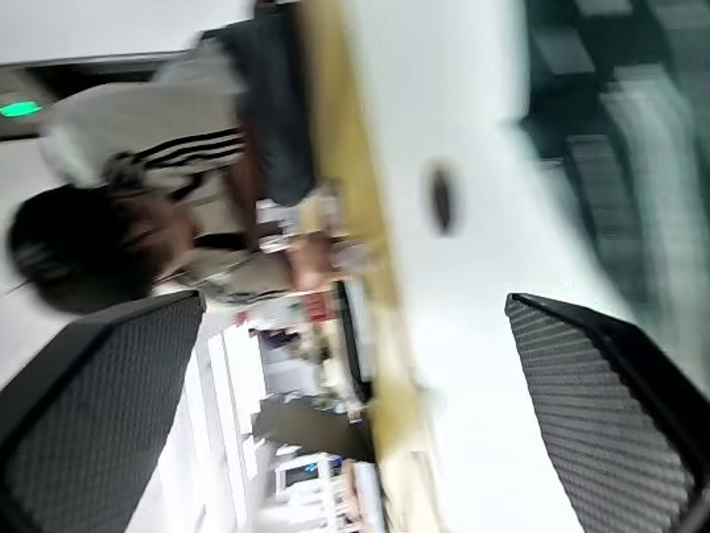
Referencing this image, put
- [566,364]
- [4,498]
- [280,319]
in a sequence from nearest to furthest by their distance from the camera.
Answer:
[4,498] < [566,364] < [280,319]

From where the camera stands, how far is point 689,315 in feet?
0.31

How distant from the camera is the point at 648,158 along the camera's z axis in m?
0.10

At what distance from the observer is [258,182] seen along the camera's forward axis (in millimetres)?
861

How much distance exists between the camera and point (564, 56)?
120 millimetres

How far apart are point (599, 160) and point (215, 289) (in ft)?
2.69

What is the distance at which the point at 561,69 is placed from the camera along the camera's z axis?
0.12 meters

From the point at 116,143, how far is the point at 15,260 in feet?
0.77

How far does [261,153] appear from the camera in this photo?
0.84 m

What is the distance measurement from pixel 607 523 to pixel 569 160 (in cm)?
10.0

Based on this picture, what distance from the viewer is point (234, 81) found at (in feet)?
3.00

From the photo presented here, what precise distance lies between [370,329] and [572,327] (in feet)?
1.67

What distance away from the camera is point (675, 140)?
9.1 cm

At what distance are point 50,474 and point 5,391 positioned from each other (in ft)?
0.04

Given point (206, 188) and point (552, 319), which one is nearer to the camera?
point (552, 319)

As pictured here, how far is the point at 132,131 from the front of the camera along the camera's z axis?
678mm

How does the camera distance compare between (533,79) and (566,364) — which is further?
(533,79)

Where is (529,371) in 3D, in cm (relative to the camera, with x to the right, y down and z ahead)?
(3.9, 2.4, 8.8)

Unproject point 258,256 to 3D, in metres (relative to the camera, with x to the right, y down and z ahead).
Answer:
(-0.218, -0.022, 0.904)

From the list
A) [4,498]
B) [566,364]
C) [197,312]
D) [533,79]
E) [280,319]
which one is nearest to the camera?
[4,498]

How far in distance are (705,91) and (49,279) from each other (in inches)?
26.95

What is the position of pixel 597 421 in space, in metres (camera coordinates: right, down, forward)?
(0.039, 0.025, 0.062)
